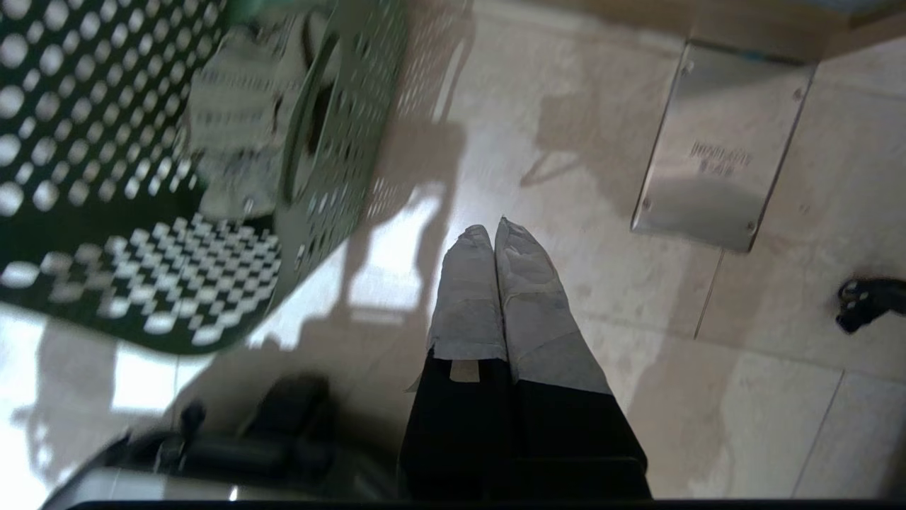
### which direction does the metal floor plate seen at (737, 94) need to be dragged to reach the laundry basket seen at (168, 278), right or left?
left

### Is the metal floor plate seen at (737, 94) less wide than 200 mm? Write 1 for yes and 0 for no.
1

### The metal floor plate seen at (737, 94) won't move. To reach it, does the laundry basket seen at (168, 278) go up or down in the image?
up

